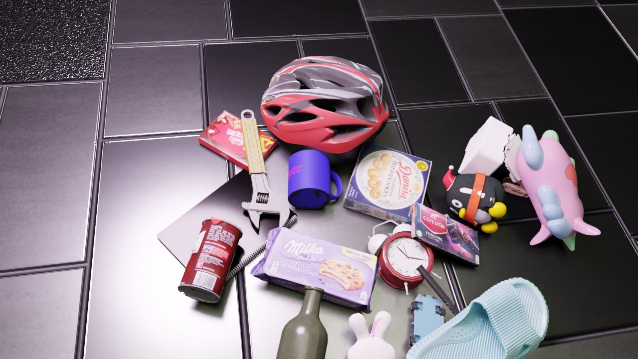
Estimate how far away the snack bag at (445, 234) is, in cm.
82.4
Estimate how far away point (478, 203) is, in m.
0.817
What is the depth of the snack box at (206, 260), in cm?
74.4
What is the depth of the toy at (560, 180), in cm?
85.3
